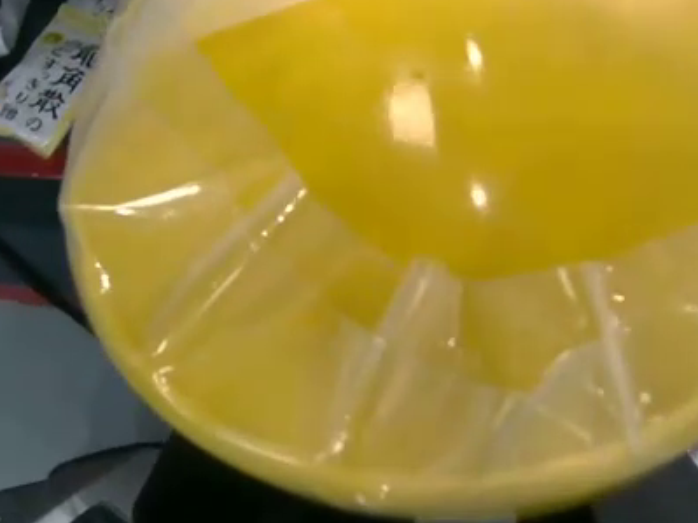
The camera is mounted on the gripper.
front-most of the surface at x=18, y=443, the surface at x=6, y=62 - the surface at x=6, y=62
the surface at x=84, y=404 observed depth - 1.034 m
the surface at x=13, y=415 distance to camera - 1.043 m
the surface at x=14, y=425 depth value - 1.037 m
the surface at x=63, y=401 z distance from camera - 1.039 m
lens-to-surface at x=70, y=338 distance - 1.074 m
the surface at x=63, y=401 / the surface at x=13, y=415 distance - 0.098 m
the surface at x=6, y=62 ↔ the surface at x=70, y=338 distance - 0.548 m
